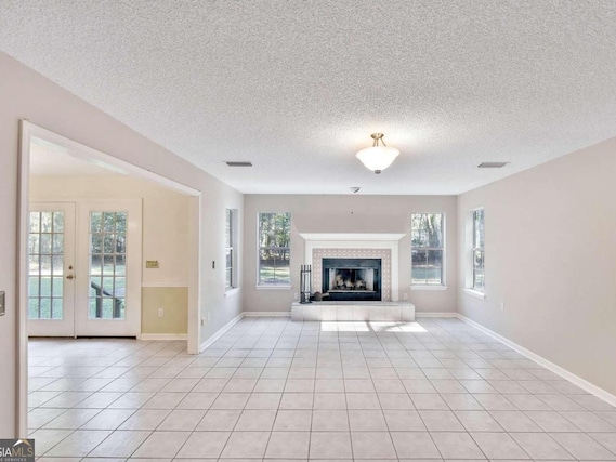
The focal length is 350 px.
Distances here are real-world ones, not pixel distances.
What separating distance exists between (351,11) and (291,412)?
2895mm

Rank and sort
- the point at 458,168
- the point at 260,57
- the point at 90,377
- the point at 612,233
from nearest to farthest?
the point at 260,57 → the point at 612,233 → the point at 90,377 → the point at 458,168

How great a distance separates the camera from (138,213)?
5.25 meters

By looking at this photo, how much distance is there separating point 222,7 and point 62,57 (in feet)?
3.39

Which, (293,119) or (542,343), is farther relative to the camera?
(542,343)

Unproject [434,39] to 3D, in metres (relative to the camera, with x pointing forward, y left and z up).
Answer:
(1.66, -0.60, 0.91)

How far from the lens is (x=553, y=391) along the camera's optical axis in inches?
133

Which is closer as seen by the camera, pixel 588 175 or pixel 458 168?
pixel 588 175

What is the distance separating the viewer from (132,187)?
208 inches

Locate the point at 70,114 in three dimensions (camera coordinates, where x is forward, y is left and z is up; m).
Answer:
(2.30, 1.55, 0.76)

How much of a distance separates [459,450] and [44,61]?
351 centimetres

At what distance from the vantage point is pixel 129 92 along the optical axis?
2298mm

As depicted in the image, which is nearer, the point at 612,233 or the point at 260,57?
the point at 260,57

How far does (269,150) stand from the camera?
3726 millimetres

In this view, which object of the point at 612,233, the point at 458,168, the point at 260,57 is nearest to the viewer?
the point at 260,57

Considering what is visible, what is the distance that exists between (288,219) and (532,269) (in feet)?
14.0

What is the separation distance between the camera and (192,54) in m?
1.83

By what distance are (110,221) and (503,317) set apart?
236 inches

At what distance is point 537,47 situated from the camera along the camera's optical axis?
5.60ft

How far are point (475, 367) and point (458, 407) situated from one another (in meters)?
1.18

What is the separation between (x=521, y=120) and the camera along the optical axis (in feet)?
8.99

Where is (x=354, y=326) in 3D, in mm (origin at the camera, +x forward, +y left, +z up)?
(6108, -816, -1666)

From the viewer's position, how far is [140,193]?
527 cm
